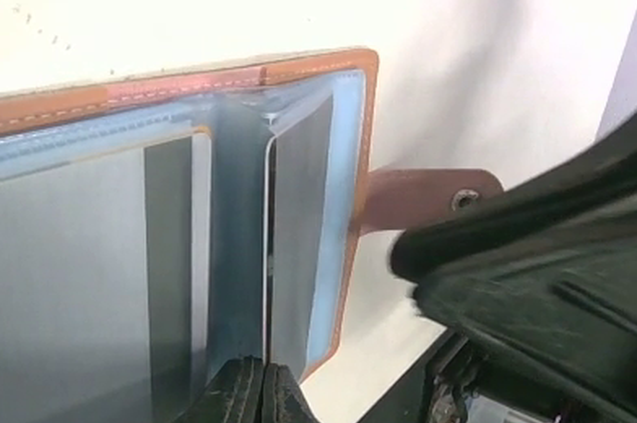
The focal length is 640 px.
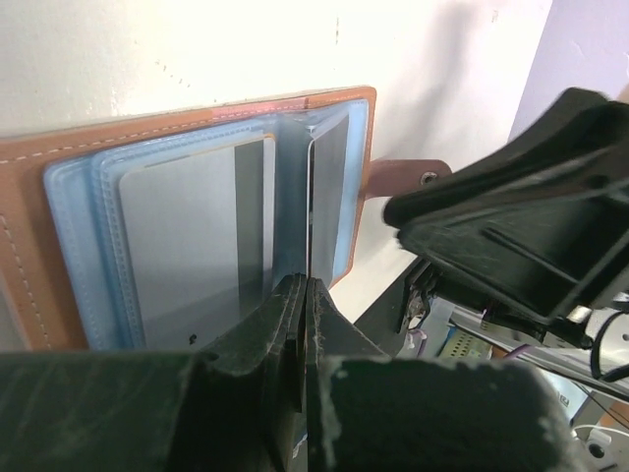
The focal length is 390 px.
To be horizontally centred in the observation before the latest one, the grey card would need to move right.
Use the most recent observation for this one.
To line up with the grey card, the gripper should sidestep left.
